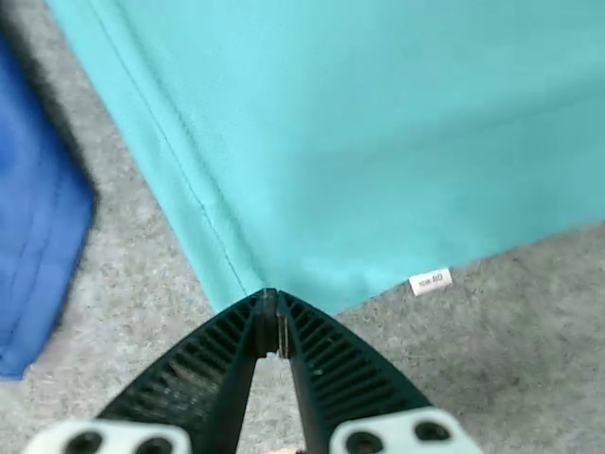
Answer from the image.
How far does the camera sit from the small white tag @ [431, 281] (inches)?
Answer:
6.3
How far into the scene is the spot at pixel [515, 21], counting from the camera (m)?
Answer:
0.124
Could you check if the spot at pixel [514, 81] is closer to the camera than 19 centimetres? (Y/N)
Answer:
Y.
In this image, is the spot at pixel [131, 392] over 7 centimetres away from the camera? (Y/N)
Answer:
Y.
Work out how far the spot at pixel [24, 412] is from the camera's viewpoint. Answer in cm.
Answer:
18.8
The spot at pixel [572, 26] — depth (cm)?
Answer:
12.4
